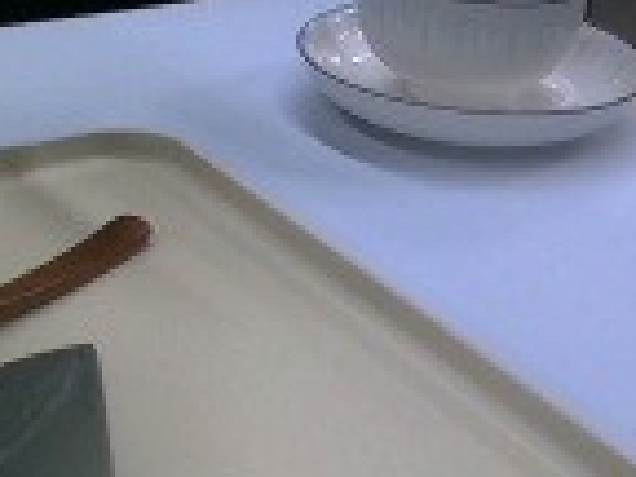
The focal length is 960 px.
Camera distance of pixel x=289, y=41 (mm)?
594 mm
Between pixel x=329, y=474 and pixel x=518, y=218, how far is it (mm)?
179 mm
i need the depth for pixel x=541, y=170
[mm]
442 mm
